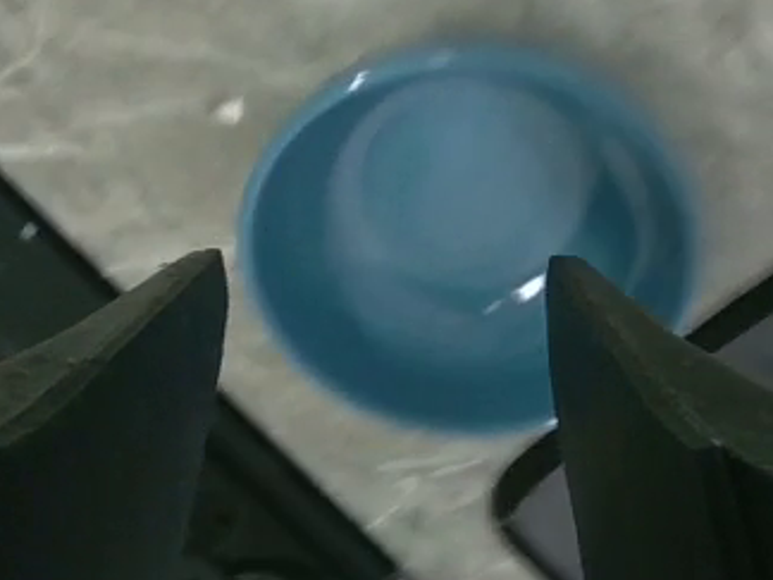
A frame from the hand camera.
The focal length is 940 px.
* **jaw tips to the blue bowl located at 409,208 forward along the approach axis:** 8.4 centimeters
